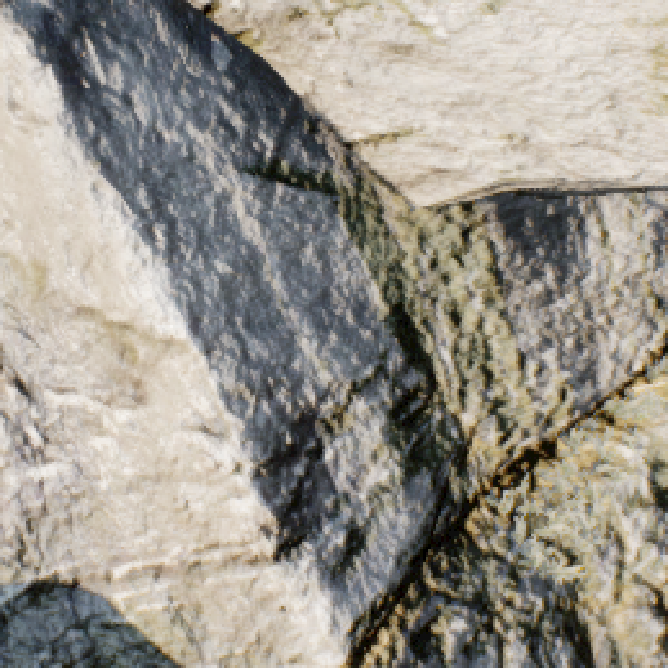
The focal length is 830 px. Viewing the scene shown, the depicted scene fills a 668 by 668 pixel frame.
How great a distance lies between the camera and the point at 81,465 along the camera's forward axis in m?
6.03

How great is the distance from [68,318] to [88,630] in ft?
8.66

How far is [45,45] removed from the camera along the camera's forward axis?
15.9 ft

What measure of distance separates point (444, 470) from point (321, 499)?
3.82 feet

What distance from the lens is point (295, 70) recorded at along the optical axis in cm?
568

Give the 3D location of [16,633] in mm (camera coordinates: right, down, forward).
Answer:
(-2515, 2305, 6525)

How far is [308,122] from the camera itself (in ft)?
19.4

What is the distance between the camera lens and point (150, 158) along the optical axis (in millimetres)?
5241

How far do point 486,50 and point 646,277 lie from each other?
9.26ft

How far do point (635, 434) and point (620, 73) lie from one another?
136 inches

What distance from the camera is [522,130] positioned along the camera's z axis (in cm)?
558

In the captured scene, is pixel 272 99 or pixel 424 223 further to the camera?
pixel 424 223

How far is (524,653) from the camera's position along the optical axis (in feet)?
24.6

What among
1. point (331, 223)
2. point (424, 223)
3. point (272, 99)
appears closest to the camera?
point (272, 99)

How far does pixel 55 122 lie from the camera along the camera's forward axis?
4942mm

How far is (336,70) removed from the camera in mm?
5586

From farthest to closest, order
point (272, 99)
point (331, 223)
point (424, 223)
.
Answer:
1. point (424, 223)
2. point (331, 223)
3. point (272, 99)

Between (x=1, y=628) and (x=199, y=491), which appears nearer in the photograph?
(x=199, y=491)

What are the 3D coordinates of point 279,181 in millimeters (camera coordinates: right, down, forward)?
(-408, -1107, 5836)

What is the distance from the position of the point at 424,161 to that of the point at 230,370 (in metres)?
2.04

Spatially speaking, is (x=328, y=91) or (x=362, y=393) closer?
(x=328, y=91)

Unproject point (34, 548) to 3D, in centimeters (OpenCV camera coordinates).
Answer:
(-233, 162, 636)

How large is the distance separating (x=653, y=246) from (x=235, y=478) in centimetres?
384
